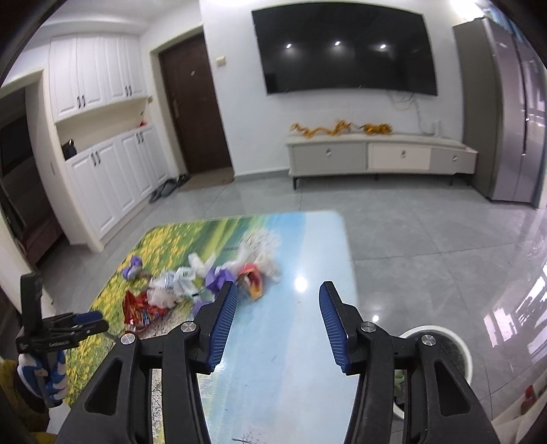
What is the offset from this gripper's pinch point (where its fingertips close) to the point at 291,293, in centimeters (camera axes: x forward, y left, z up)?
(19.5, -2.0, -6.0)

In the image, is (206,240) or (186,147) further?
(186,147)

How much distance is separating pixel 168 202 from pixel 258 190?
42.42 inches

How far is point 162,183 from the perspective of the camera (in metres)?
2.482

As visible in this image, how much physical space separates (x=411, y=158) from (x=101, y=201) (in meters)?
2.849

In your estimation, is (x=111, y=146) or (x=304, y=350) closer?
(x=304, y=350)

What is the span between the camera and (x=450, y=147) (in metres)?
1.252

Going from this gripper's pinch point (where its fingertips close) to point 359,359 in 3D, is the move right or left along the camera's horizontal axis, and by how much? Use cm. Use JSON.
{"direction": "right", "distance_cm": 2.9}

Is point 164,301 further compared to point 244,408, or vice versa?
point 164,301

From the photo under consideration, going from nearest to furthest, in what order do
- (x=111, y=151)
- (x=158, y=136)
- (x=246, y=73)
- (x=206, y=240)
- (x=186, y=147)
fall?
1. (x=206, y=240)
2. (x=246, y=73)
3. (x=111, y=151)
4. (x=158, y=136)
5. (x=186, y=147)

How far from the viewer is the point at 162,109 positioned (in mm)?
2114

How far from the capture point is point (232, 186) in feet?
6.747

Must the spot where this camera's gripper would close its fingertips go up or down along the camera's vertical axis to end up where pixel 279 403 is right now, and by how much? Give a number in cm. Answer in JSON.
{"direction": "down", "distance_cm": 16.2}

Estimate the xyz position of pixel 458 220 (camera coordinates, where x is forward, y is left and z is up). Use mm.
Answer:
(1052, -1248, 86)

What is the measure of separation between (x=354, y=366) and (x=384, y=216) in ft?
4.420

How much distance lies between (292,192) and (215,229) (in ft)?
4.189

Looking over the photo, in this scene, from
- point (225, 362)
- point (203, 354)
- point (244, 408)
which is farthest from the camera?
point (225, 362)

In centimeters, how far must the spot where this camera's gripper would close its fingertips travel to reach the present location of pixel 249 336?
18.4

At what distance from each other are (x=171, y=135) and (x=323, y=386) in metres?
3.037

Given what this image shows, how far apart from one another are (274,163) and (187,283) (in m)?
1.802

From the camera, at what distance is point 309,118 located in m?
1.631

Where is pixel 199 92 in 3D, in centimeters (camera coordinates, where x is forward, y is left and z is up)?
(210.2, 99.0, 177.4)

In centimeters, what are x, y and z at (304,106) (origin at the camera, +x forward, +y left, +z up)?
(157.5, -22.6, 108.7)

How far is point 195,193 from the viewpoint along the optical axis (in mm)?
2149

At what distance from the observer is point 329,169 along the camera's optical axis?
1.606 meters

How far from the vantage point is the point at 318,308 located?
0.957ft

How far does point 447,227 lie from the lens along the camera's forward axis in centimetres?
102.3
